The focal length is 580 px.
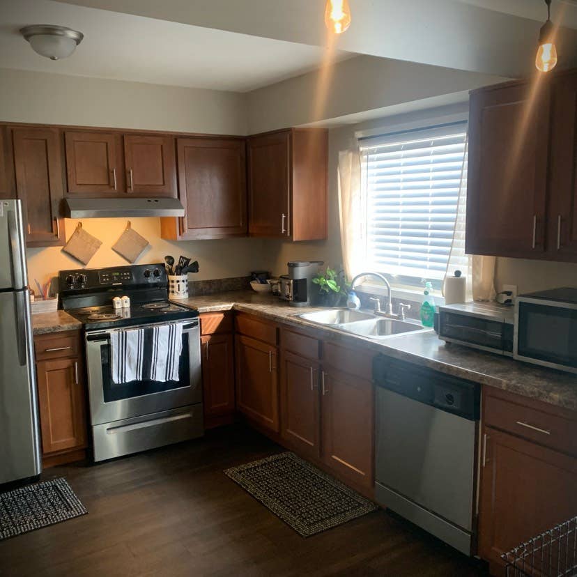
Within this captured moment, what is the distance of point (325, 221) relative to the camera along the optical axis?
13.5 ft

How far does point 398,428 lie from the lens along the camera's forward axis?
2768 mm

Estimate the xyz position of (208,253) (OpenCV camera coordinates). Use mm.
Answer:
(-640, -280, 4609)

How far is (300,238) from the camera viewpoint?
402cm

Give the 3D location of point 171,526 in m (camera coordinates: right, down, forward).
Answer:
(-0.59, 1.19, 2.91)

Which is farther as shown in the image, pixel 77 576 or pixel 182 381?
pixel 182 381

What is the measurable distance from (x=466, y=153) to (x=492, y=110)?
1.46 feet

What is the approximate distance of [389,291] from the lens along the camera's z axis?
3.47m

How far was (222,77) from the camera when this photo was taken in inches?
151

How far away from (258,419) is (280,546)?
4.23 feet

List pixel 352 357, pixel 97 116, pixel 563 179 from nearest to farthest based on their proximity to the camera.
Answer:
pixel 563 179, pixel 352 357, pixel 97 116

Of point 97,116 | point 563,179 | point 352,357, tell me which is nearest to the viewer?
point 563,179

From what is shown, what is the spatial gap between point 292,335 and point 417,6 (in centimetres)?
199

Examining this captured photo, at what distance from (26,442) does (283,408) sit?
1.51 m

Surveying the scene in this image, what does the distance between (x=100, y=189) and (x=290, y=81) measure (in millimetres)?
1457

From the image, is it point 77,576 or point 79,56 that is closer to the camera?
point 77,576

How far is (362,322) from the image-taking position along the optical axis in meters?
3.47

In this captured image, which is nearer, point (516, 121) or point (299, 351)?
point (516, 121)

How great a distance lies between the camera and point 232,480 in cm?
336

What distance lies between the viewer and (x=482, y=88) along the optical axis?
8.59 feet

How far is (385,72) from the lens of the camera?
3.15 m

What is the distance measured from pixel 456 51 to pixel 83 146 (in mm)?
2494

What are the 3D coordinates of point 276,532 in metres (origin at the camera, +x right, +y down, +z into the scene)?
(-0.06, 1.19, 2.82)
